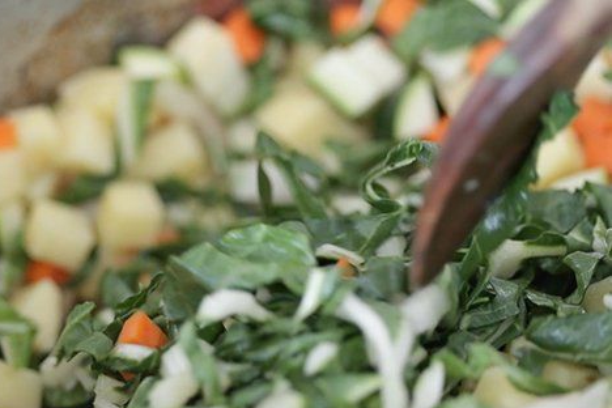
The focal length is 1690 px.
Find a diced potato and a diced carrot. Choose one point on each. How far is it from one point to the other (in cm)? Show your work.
Diced potato: at (305, 120), depth ≈ 38.8 cm
Diced carrot: at (245, 34), depth ≈ 40.1 cm
Difference in the image plane ≈ 2.5 cm
Depth difference = 40.1 − 38.8 = 1.3 cm
Distance = √(difference in the image plane² + depth difference²) = √(2.5² + 1.3²) = 2.8 cm
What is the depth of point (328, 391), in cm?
27.1
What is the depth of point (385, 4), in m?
0.399
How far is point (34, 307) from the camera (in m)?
0.358
